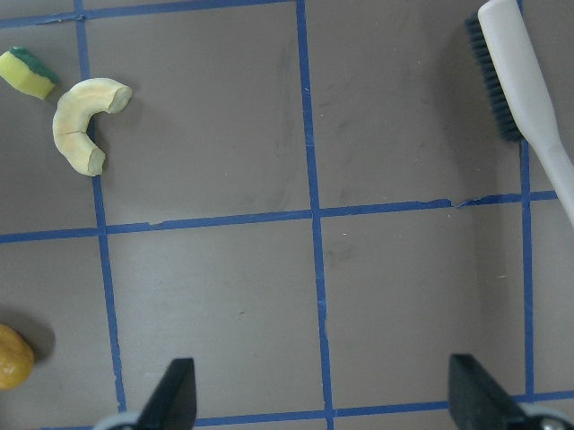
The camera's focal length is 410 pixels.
<question>When pixel columns are numbered from the right, which object has the smaller column index, the white brush seen at x=529, y=99 or the pale yellow crescent slice seen at x=83, y=125?</question>
<answer>The white brush.</answer>
<question>If the pale yellow crescent slice seen at x=83, y=125 were shoved to the left across the picture, would it head toward the middle or the edge?</question>
<answer>The edge.</answer>
<question>If the gripper moved left, as seen from its wrist camera, would that carry it toward the white brush seen at x=529, y=99?</question>
<answer>No.</answer>
